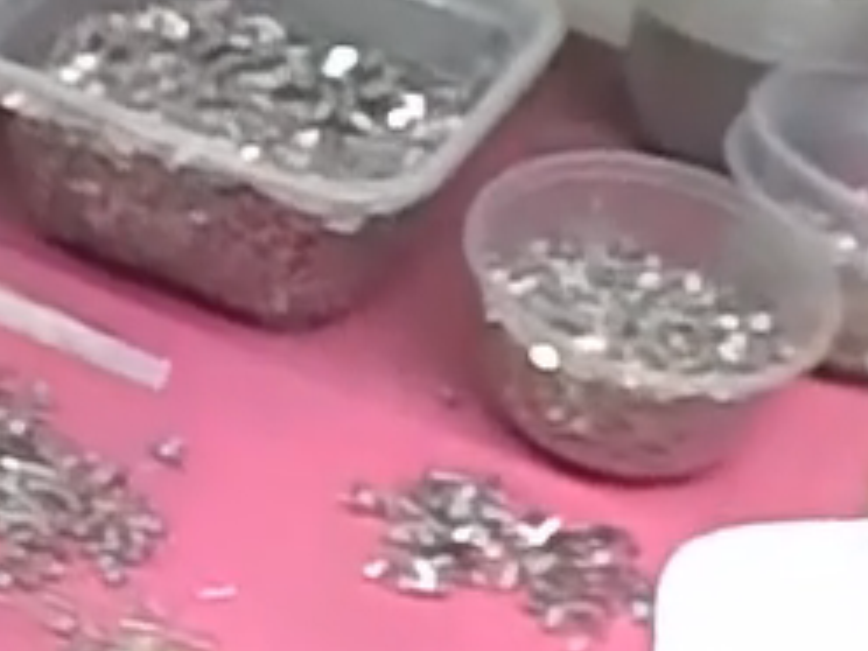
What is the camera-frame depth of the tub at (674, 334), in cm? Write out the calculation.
Edges: (479, 310), (840, 310)
Physical size across the view ≈ 11.7 cm
Apparent size = 840 − 479 = 361 px
Focal length ≈ 2100 px
Depth = focal length × physical size / apparent size = 2100 × 11.7 / 361 = 68.1 cm
